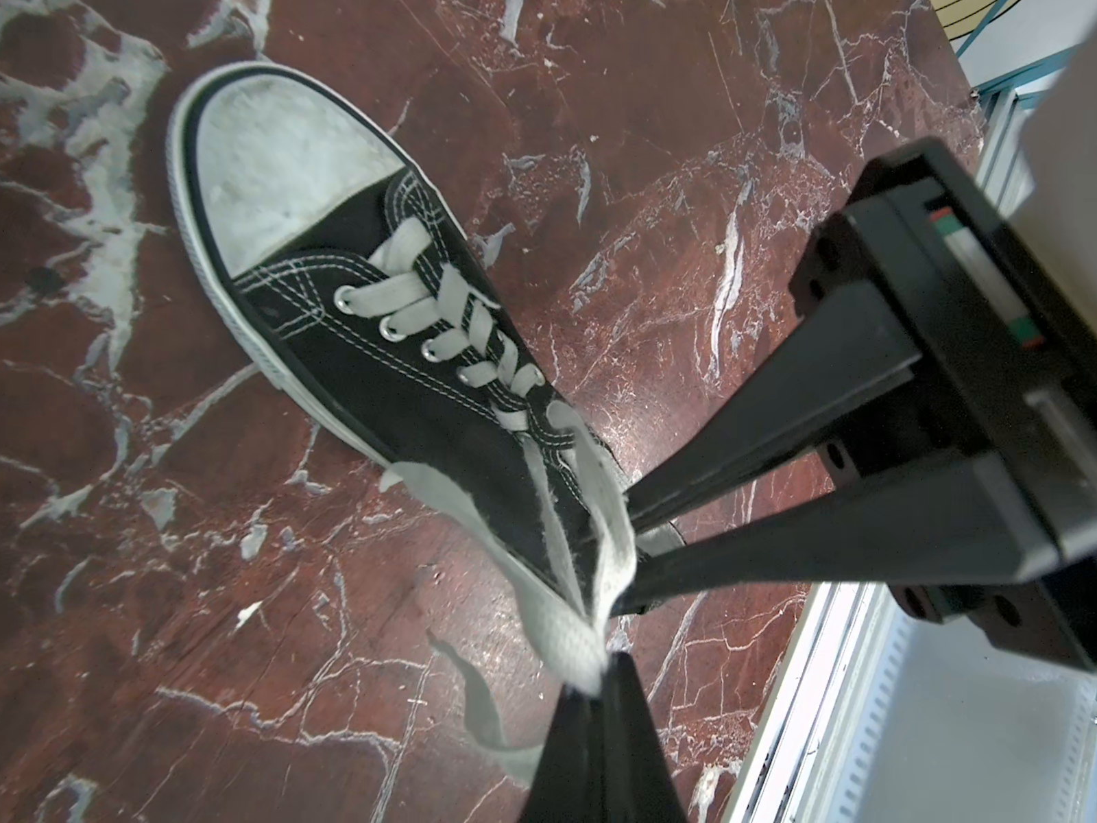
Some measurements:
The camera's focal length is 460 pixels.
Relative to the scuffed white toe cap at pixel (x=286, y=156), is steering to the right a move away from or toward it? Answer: away from
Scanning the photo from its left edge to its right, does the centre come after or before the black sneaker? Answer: after
